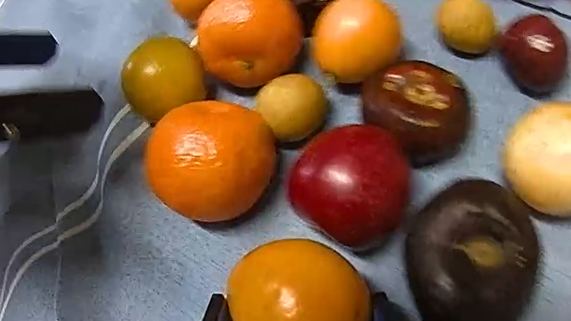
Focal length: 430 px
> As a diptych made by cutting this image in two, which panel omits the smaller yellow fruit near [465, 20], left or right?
left
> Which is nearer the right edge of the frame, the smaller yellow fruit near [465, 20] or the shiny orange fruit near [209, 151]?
the smaller yellow fruit
